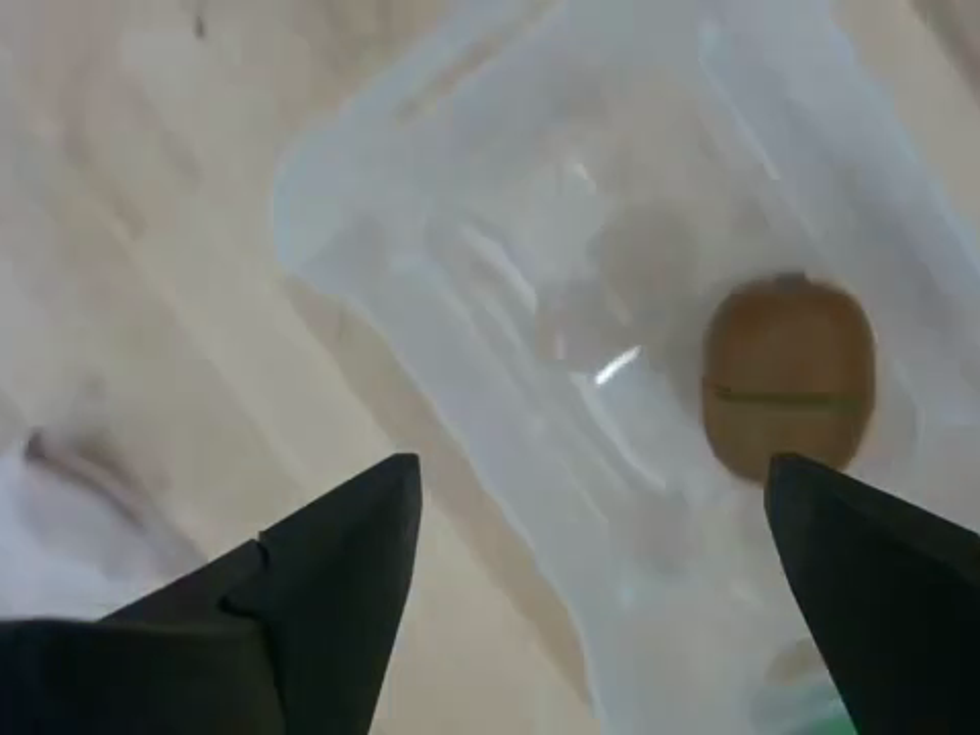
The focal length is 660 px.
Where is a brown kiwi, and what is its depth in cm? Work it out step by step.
Pixel: (791, 372)
Endpoints: (703, 379), (874, 379)
Span in pixels = 874 - 703 = 171 px
Real span ~ 5.2 cm
Depth = focal length * real span / span in pixels = 660 * 5.2 / 171 = 20.1 cm
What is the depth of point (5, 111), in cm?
25.8
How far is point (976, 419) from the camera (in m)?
0.220
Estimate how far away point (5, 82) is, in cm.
25.6
